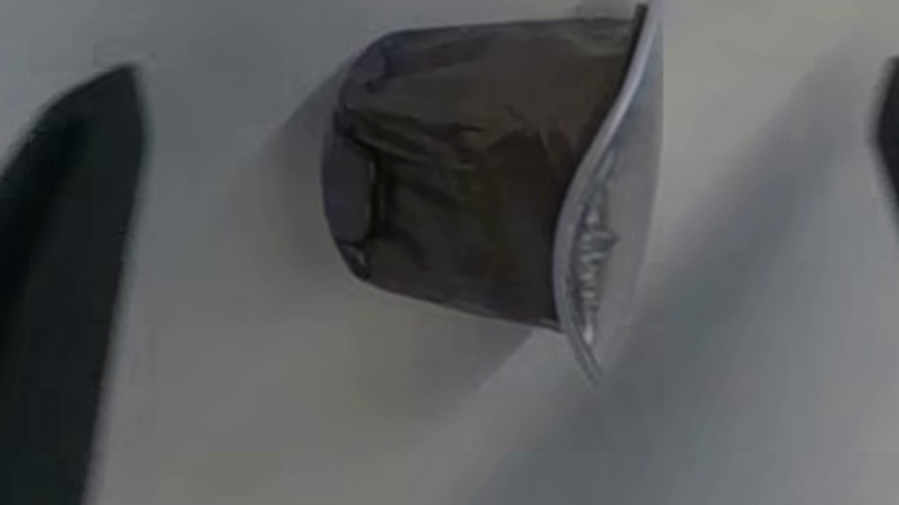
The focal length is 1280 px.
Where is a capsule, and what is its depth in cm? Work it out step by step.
Location: (499, 177)
Edge pixels: (326, 136), (656, 191)
Span in the image = √((656 − 326)² + (191 − 136)²) = 335 px
Physical span ≈ 3.0 cm
Depth = focal length × physical span ÷ span in the image = 1280 × 3.0 ÷ 335 = 11.5 cm
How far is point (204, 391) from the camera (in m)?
0.142
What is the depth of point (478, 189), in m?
0.107
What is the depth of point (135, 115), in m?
0.121
